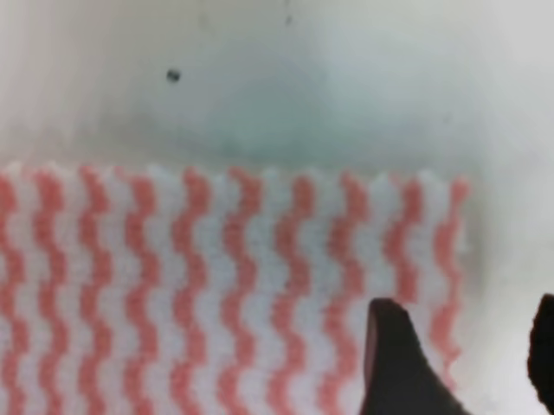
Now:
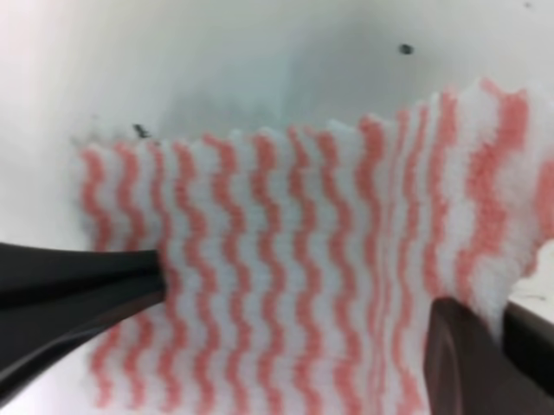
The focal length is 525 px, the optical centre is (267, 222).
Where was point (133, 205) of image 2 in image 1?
out of view
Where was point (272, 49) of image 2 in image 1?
[65, 93]
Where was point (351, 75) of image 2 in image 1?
[158, 114]
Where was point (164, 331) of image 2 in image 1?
out of view
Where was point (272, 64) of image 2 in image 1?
[67, 109]
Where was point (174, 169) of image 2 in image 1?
out of view
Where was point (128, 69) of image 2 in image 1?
out of view
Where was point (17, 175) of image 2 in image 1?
out of view
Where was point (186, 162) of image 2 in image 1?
out of view
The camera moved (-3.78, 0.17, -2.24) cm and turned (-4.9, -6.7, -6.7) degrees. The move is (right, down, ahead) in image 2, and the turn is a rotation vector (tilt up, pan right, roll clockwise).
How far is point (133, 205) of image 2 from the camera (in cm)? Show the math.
In image 1: out of view, so can't triangulate
Estimated depth: about 17.0 cm
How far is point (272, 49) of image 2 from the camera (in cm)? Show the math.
In image 1: (65, 93)
Lens distortion: small
With the camera's turn undone = (65, 93) rotated by (4.9, 6.7, 6.7) degrees = (147, 31)
Parallax in x = 147 - 272 = -125 px
Pixels from centre = 147 - 267 = -120 px
Depth = (focal length * move right - pixels from centre * move ahead) / parallax = (525 * (-3.78) - (-120) * (-2.24)) / (-125) = (-1984.5 - 268.8) / (-125) = -2253.3 / (-125) = 18.0 cm
